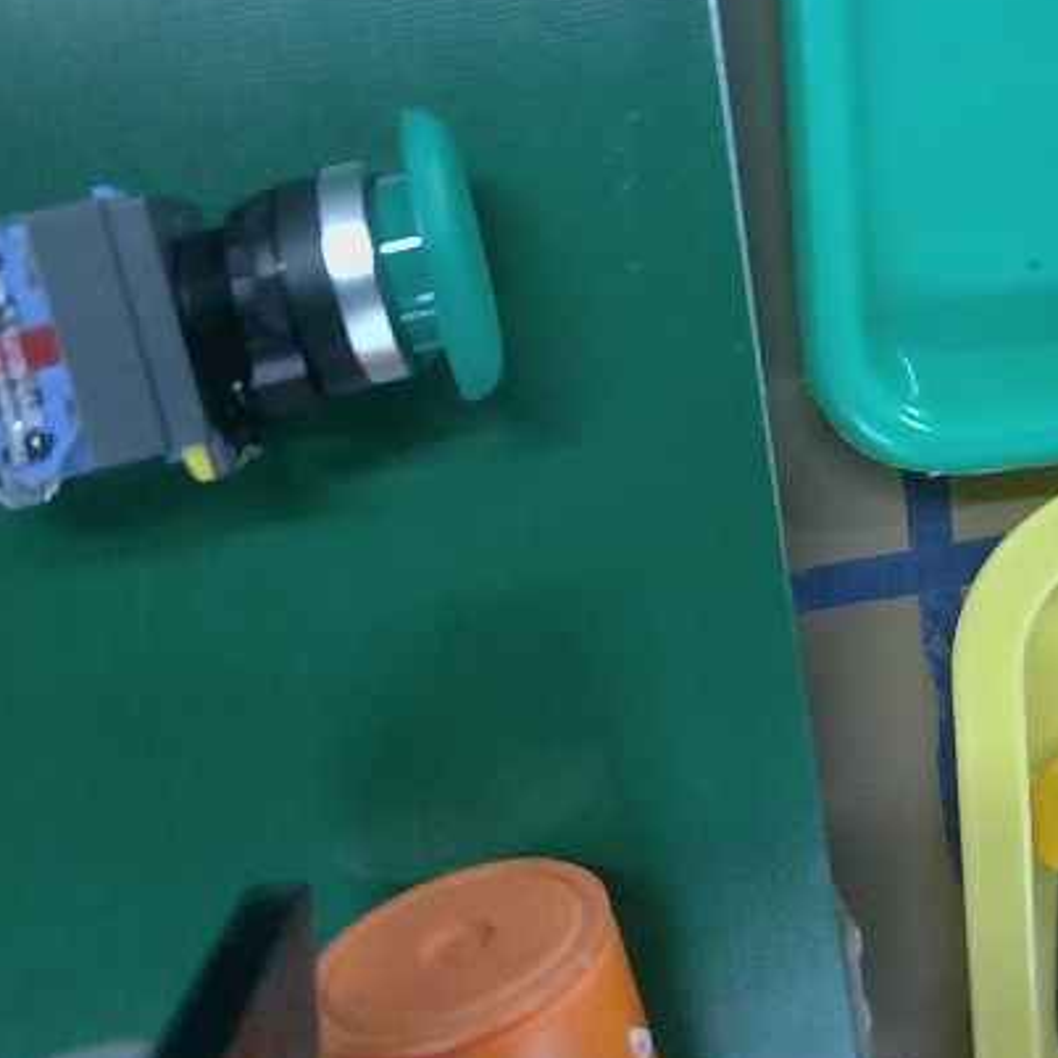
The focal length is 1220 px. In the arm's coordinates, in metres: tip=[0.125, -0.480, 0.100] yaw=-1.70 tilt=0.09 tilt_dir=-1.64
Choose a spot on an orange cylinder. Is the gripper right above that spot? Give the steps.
Orange cylinder: at (490, 990)
Where the gripper would land: (643, 804)
Error right in the image: about -0.025 m
Error up in the image: about -0.009 m
Image right, in the arm's axes = (cos(yaw), sin(yaw)) = (cos(-1.70), sin(-1.70)) = (-0.129, -0.992)
Image up, in the arm's axes = (-sin(yaw), cos(yaw)) = (0.992, -0.129)
Move = error right * image right + error up * image up = -0.025 * (-0.129, -0.992) + (-0.009) * (0.992, -0.129) = (-0.006, 0.026) m
Target = tip + move = (0.125, -0.480) + (-0.006, 0.026) = (0.119, -0.454) m
Length of the move = sqrt((-0.006)^2 + 0.026^2) = 0.027 m
Lined up (within 0.02 m)? 0.027 >= 0.02, so no
